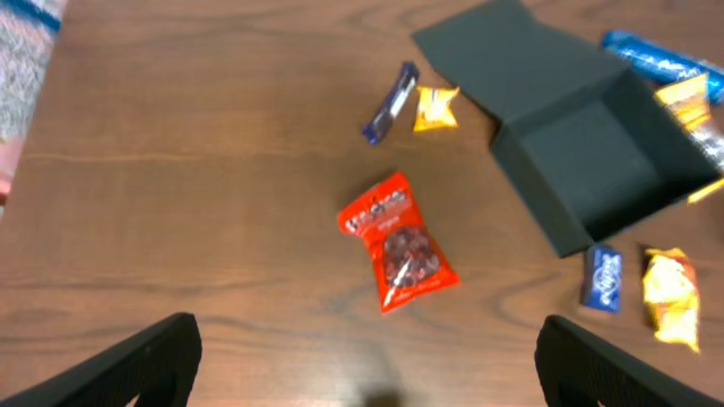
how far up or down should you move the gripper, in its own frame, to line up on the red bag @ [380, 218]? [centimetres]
down 16
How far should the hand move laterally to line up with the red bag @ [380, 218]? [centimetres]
right 2
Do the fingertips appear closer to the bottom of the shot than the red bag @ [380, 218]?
yes
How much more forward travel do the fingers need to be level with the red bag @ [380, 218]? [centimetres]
35
